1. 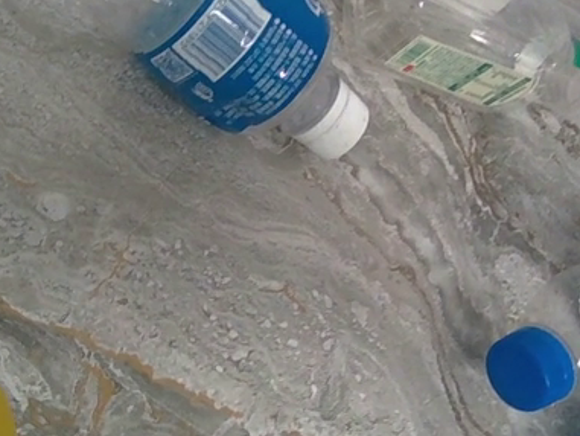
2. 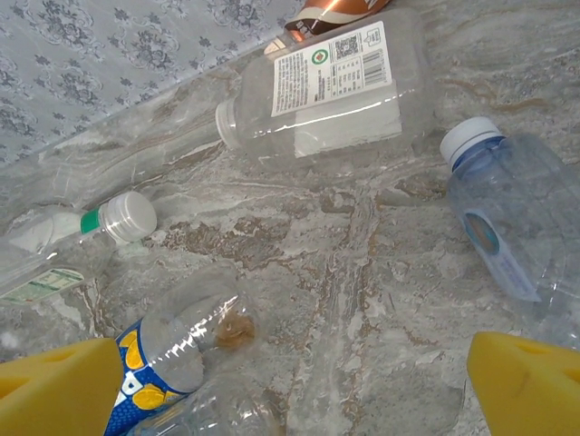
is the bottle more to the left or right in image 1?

right

